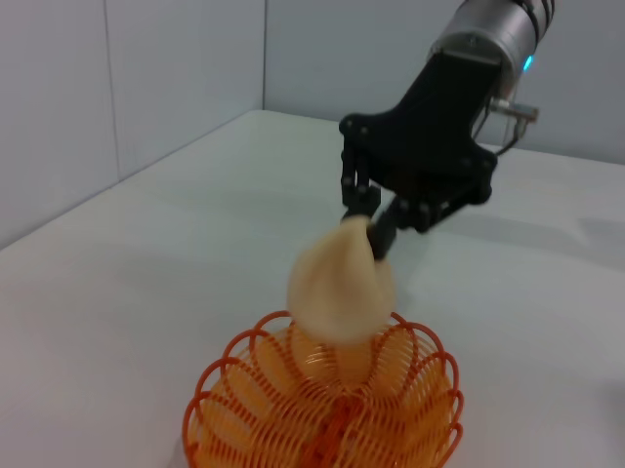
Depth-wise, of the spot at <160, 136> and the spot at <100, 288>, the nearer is the spot at <100, 288>.
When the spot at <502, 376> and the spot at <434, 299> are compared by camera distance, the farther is the spot at <434, 299>.
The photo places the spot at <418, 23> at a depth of 845 mm.
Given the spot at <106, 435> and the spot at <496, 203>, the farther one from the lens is the spot at <496, 203>.
